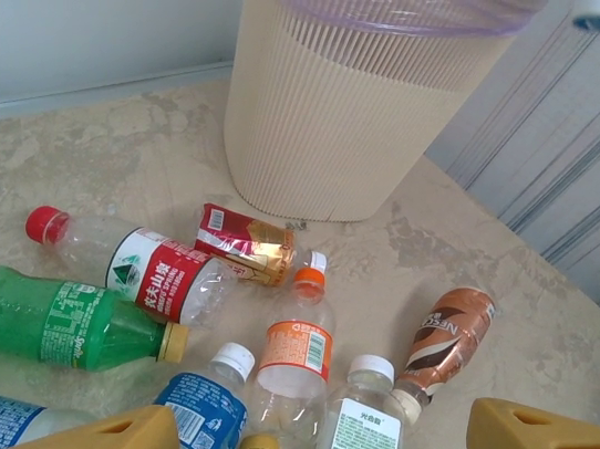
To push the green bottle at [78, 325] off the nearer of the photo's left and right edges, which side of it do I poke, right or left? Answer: right
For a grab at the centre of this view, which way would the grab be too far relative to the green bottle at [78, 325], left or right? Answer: right
